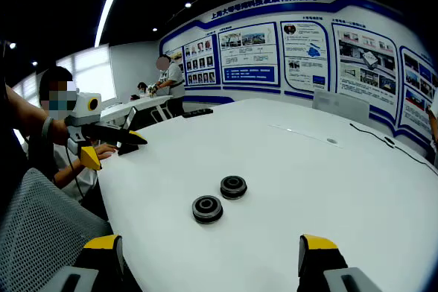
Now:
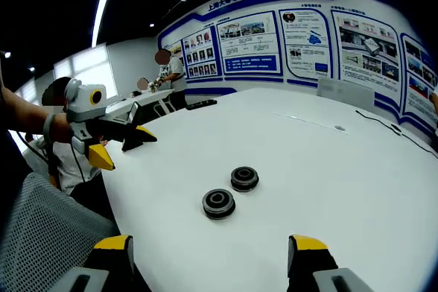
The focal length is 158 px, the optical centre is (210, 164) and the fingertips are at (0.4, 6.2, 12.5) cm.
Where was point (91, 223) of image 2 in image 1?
[87, 221]
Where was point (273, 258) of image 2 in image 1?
[264, 262]
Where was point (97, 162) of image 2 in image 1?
[88, 163]
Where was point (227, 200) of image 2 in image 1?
[215, 206]
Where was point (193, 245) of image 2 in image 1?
[181, 247]
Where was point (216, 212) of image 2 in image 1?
[204, 217]
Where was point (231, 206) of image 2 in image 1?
[219, 211]
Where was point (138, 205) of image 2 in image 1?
[130, 207]
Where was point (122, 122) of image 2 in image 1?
[116, 127]
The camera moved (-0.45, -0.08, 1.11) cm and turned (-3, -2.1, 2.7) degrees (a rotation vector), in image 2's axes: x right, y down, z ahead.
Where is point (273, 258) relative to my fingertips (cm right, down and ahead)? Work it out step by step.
In image 1: (264, 262)
Lens distortion: too large to triangulate
Depth by eye ~ 14.0 cm
Right of the camera ~ 6.7 cm
Down from the camera ~ 10.3 cm
From the fingertips = (right, down, depth) - fingertips = (6.7, 10.3, 14.0) - (0.4, 6.2, 12.5) = (6.3, 4.1, 1.5) cm
Between the fingers? no
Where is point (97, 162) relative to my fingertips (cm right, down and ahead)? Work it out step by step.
In image 1: (88, 163)
Lens distortion: too large to triangulate
Depth by eye ~ 17.1 cm
Right of the camera ~ -14.9 cm
Down from the camera ~ -0.2 cm
From the fingertips = (right, down, depth) - fingertips = (-14.9, -0.2, 17.1) - (0.4, 6.2, 12.5) = (-15.3, -6.4, 4.6) cm
Between the fingers? no
